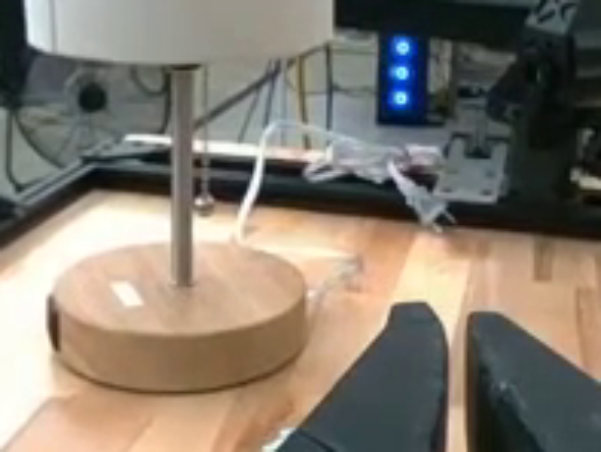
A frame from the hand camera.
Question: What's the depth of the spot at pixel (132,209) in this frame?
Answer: 823 mm

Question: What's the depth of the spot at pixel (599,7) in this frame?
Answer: 695 mm

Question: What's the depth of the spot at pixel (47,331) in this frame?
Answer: 601 mm

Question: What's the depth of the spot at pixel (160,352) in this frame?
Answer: 531 mm

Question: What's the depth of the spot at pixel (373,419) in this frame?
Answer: 79 mm

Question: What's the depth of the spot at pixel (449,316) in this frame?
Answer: 645 mm

